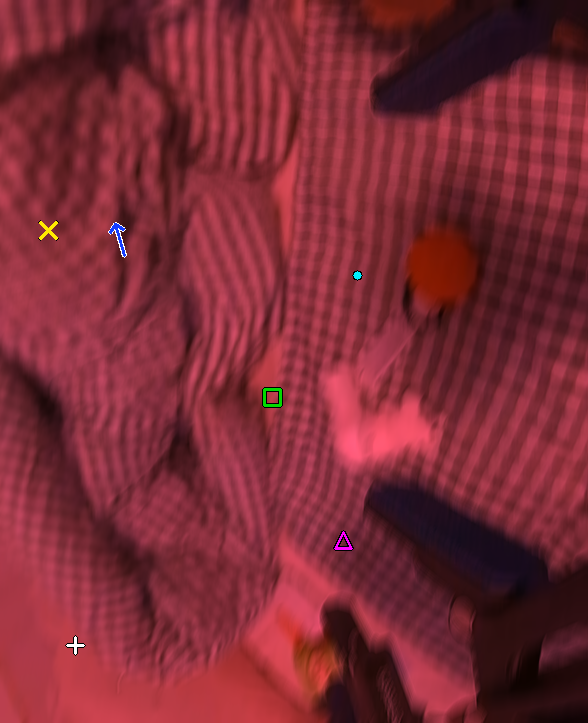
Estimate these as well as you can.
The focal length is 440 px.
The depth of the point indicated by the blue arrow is 0.34 m.
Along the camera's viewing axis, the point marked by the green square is 0.55 m out.
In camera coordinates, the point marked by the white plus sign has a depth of 1.11 m.
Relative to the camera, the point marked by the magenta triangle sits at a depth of 0.50 m.
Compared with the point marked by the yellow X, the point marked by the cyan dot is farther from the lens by 0.10 m.
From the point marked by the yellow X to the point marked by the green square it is 0.34 m.
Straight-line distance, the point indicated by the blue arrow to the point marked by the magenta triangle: 0.43 m.
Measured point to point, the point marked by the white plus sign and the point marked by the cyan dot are 1.48 m apart.
